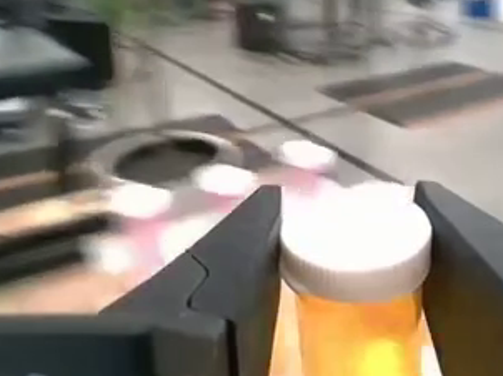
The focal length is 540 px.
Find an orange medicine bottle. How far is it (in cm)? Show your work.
Position in the image: (360, 272)
Endpoints: (297, 299), (420, 299)
Size in the image = 420 - 297 = 123 px
Physical size ~ 2.1 cm
Distance from the camera = focal length * physical size / size in the image = 540 * 2.1 / 123 = 9.2 cm
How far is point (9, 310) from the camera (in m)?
0.534
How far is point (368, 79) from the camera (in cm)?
383.5
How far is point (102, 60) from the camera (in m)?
3.738
